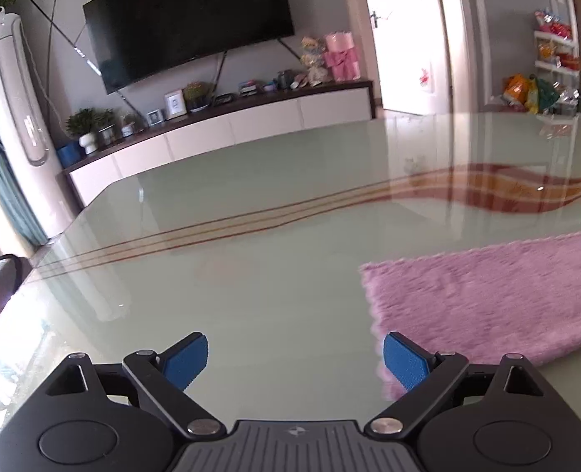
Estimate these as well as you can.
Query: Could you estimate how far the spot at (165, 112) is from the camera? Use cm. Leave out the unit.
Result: 178.8
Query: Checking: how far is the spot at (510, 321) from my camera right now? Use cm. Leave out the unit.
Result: 15.4
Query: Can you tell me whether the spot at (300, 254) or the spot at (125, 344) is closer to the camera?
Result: spot at (125, 344)
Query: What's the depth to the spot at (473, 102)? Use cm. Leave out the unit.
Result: 178.5
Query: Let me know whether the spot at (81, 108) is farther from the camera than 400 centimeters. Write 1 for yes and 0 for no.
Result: 0
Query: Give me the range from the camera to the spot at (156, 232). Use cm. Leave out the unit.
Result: 37.0
